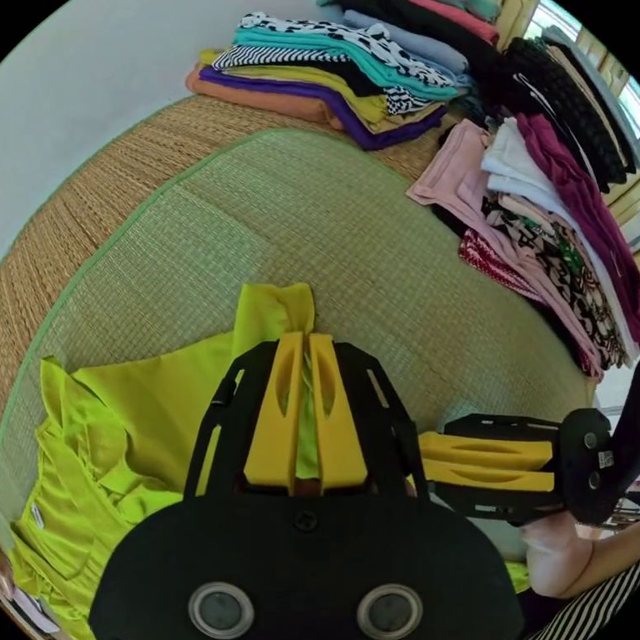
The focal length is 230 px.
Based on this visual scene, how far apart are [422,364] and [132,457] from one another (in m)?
0.261

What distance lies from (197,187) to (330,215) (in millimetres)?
162

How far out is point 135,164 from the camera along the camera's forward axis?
24.4cm

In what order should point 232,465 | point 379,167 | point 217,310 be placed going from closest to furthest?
point 232,465 → point 217,310 → point 379,167

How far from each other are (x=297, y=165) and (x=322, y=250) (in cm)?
13.7

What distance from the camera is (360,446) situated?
6.7 cm

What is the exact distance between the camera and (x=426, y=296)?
0.760 ft

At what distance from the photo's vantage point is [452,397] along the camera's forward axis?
20.3 cm

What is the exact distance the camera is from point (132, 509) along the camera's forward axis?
0.366 ft

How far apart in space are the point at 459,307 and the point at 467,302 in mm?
15

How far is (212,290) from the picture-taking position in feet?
0.658

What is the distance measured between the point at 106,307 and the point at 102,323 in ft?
0.056

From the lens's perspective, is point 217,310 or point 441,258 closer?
point 217,310

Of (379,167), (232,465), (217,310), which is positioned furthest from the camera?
(379,167)

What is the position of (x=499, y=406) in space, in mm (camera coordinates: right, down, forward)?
(200, 88, 205)

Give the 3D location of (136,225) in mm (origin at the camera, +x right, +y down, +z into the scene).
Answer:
(-209, -116, 210)

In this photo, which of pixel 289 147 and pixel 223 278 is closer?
pixel 223 278

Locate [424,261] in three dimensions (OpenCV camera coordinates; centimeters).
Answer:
(11.6, -6.7, 24.5)

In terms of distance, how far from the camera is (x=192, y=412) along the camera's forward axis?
0.163 m

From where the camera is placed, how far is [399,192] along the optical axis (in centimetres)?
27.6

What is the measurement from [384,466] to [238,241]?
0.734 feet

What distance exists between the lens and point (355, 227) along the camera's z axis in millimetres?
245
